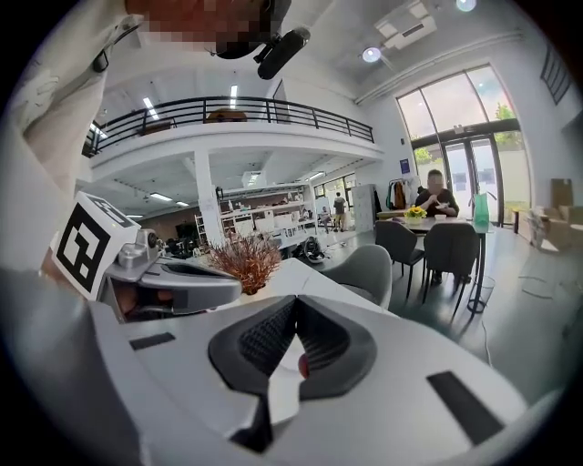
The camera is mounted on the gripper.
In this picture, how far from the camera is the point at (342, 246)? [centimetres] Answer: 331.3cm.
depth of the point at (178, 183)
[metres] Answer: 3.413m.
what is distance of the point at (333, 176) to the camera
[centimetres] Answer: 561.4cm.
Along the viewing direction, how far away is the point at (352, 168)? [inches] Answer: 203.1in.
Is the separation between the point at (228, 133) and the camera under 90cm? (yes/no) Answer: No.
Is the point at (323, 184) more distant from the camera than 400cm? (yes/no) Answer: Yes.
